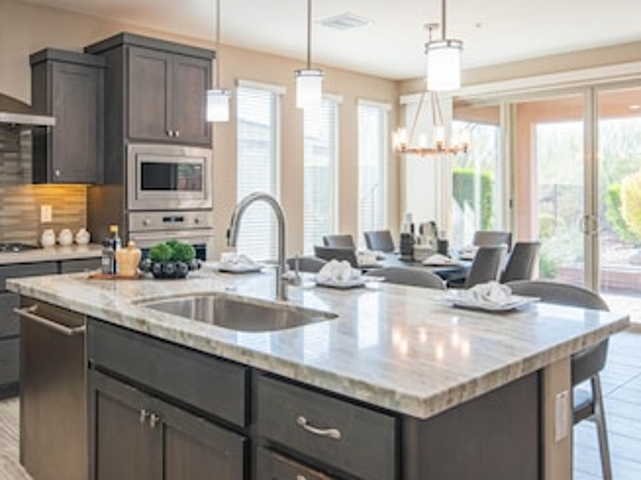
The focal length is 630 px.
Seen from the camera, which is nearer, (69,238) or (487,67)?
(69,238)

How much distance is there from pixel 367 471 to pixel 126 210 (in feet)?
11.8

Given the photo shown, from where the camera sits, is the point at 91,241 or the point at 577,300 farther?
the point at 91,241

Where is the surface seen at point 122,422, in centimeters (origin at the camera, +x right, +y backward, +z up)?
(-67, -206, -61)

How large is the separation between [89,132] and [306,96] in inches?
84.3

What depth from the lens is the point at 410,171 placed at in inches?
313

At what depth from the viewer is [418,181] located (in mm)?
7867

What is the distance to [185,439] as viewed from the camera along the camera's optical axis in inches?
70.4

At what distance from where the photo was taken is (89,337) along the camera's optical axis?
7.27ft

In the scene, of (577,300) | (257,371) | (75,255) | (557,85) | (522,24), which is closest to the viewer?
(257,371)

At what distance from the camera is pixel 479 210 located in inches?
299

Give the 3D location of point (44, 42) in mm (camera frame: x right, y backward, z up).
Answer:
(-2138, -4686, 1526)

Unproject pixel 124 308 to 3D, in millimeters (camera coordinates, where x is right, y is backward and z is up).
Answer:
(-666, -2070, -232)

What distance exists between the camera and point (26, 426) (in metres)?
2.68

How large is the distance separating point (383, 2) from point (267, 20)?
39.9 inches

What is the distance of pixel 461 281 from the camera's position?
4768mm

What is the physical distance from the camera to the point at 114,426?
2099mm

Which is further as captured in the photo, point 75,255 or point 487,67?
point 487,67

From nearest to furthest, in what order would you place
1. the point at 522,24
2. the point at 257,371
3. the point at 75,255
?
the point at 257,371 < the point at 75,255 < the point at 522,24

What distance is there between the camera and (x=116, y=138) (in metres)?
4.53

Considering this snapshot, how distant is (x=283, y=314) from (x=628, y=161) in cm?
541

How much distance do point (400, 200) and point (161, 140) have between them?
4028 millimetres

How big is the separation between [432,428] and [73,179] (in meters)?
3.89
